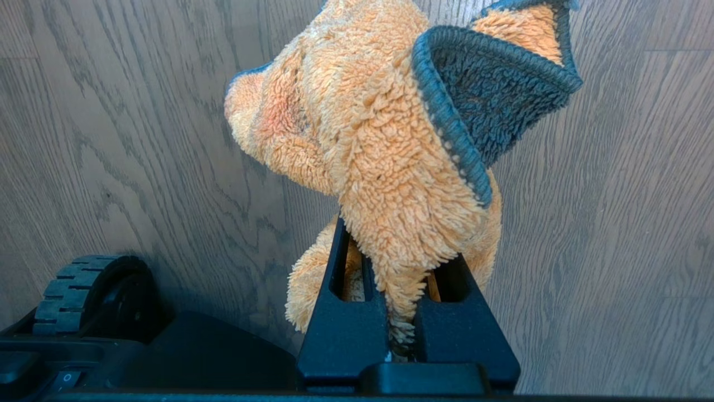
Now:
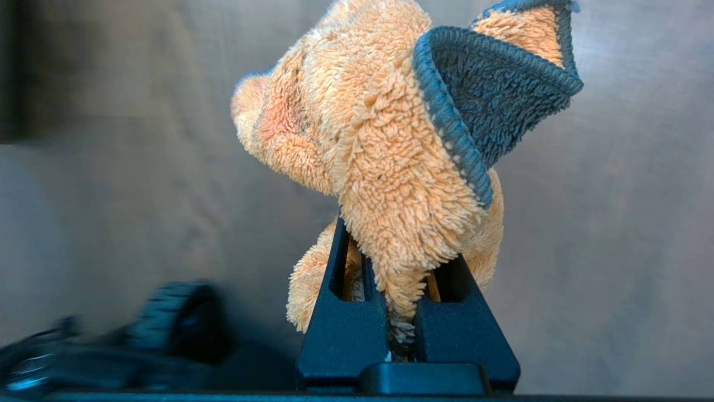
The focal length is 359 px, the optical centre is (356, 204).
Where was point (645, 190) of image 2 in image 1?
[590, 120]
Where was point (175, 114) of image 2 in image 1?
[64, 52]
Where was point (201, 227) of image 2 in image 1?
[117, 190]
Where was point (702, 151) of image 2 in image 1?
[641, 77]
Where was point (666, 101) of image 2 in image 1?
[610, 24]
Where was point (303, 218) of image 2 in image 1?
[236, 172]
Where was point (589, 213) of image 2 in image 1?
[537, 147]
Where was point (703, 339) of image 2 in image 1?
[636, 264]
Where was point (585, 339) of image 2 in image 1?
[534, 276]
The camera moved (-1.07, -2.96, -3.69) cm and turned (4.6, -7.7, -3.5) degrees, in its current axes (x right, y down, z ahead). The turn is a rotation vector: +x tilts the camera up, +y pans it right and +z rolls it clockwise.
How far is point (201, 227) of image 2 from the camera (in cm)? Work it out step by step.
Match in image 1: (117, 190)
Lens distortion: small
With the camera's turn undone = (117, 190) rotated by (-4.6, 7.7, 3.5) degrees = (182, 207)
Parallax in y = 207 - 227 = -20 px
Pixels from centre = 207 - 204 = 3 px
Depth = (focal length × move down - pixels from centre × move ahead) / parallax = (359 × (-2.96) - 3 × (-3.69)) / (-20) = (-1062.64 - (-11.07)) / (-20) = -1051.57 / (-20) = 52.6 cm
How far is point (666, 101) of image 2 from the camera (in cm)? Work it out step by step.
Match in image 1: (610, 24)
Lens distortion: too large to triangulate
Estimated depth ≈ 36.0 cm
